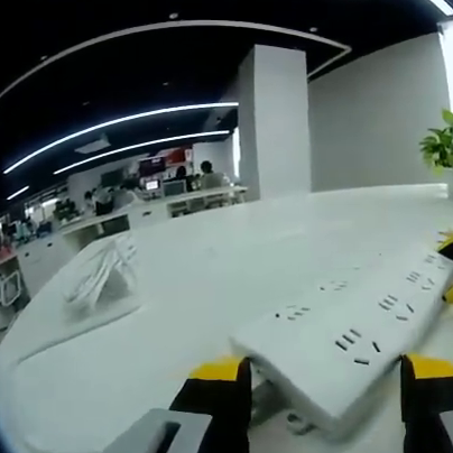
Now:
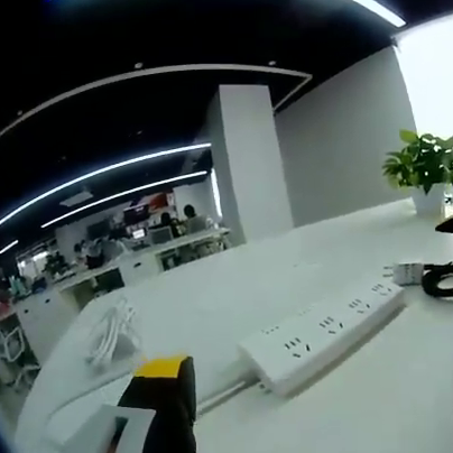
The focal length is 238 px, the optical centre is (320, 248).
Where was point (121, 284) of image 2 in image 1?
[127, 229]
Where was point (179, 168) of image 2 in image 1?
[202, 125]
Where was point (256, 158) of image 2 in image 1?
[283, 122]
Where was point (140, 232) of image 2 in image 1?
[154, 184]
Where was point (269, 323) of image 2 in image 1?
[303, 275]
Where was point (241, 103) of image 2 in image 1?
[275, 66]
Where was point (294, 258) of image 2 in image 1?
[323, 216]
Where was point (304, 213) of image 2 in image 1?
[327, 182]
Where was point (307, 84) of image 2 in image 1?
[345, 56]
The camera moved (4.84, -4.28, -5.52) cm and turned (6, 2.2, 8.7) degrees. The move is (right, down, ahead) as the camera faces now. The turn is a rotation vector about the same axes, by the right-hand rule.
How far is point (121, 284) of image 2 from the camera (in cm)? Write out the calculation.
In image 1: (127, 229)
Lens distortion: too large to triangulate
Depth by eye: about 173.8 cm
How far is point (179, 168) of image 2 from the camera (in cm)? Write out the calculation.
In image 1: (202, 125)
Lens distortion: too large to triangulate
Depth by eye: about 453.0 cm
